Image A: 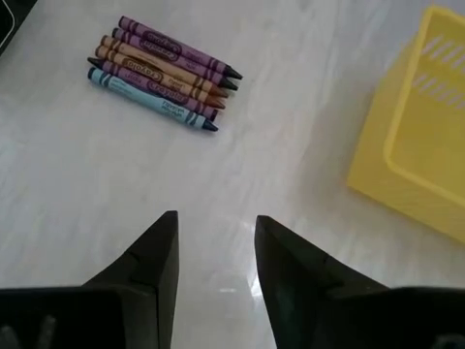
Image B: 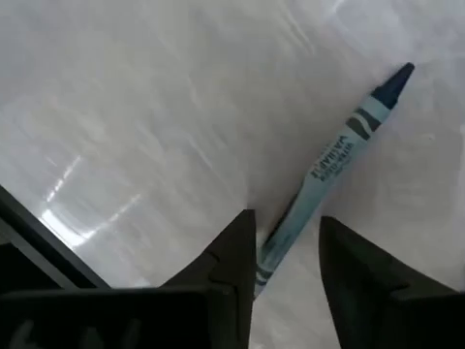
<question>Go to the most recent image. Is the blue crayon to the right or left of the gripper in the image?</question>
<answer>right</answer>
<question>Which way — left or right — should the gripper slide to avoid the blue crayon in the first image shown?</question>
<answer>right</answer>
